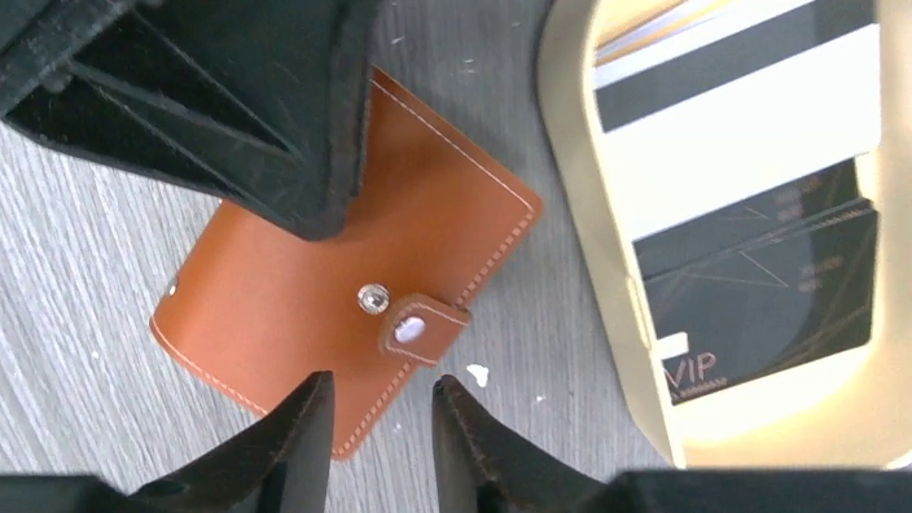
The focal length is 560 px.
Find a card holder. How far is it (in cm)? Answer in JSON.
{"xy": [262, 320], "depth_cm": 16.3}
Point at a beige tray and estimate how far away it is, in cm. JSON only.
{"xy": [849, 408], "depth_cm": 20.6}
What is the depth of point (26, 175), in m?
0.169
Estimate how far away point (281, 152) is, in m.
0.113
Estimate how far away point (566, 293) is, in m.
0.200
